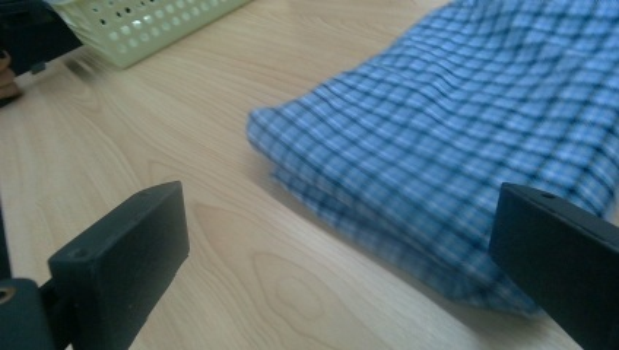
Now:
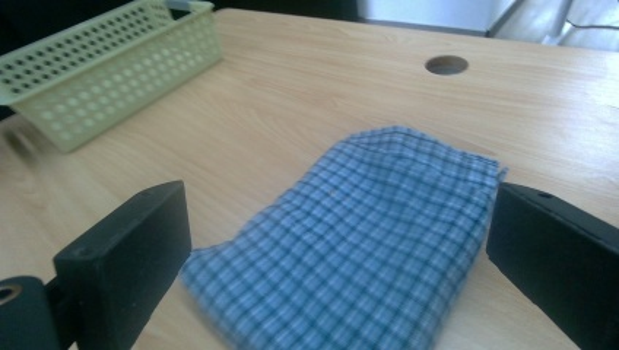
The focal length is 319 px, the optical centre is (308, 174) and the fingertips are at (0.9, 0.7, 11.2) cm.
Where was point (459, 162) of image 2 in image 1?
out of view
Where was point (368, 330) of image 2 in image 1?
[504, 178]
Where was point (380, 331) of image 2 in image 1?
[524, 178]
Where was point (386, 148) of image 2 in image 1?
out of view
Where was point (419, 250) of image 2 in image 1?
[571, 89]
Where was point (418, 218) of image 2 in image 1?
[567, 52]
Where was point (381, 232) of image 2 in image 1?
[509, 77]
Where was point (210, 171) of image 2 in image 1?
[273, 67]
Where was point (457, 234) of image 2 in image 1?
out of view
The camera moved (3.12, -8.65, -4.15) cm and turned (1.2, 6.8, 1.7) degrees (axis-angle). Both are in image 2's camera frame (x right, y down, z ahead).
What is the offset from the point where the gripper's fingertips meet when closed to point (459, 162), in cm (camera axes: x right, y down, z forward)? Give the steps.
In image 1: out of view, so can't triangulate
Estimated depth ≈ 22.7 cm
Right of the camera = (x - centre x) × depth / focal length = (459 - 308) × 22.7 / 319 = 10.7 cm
Down from the camera = (y - centre y) × depth / focal length = (162 - 174) × 22.7 / 319 = -0.9 cm
Offset = (right, down, depth) - fingertips = (10.7, -0.9, 22.7) - (0.9, 0.7, 11.2) = (9.8, -1.6, 11.5) cm
Between the fingers? no
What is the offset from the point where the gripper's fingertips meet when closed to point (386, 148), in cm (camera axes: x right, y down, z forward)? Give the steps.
In image 1: out of view, so can't triangulate
Estimated depth ≈ 24.8 cm
Right of the camera = (x - centre x) × depth / focal length = (386 - 308) × 24.8 / 319 = 6.1 cm
Down from the camera = (y - centre y) × depth / focal length = (148 - 174) × 24.8 / 319 = -2.0 cm
Offset = (right, down, depth) - fingertips = (6.1, -2.0, 24.8) - (0.9, 0.7, 11.2) = (5.2, -2.7, 13.6) cm
Between the fingers? no
